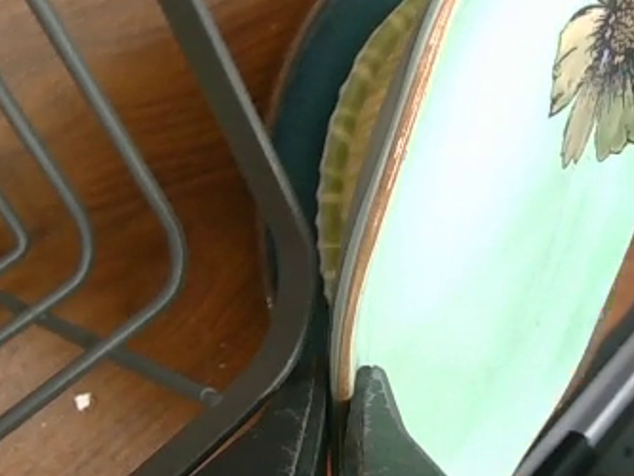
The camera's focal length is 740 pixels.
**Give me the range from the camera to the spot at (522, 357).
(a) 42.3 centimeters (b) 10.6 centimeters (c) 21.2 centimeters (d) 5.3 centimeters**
c

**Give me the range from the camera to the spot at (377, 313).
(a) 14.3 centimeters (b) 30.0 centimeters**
a

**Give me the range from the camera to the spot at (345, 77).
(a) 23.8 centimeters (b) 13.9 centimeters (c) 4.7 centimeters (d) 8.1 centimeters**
a

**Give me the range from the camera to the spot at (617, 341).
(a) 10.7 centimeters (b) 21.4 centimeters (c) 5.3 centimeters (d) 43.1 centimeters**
d

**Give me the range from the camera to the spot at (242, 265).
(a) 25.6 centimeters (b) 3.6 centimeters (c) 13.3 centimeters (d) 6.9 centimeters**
a

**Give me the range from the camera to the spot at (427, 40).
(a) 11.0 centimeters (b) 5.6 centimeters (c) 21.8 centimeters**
a

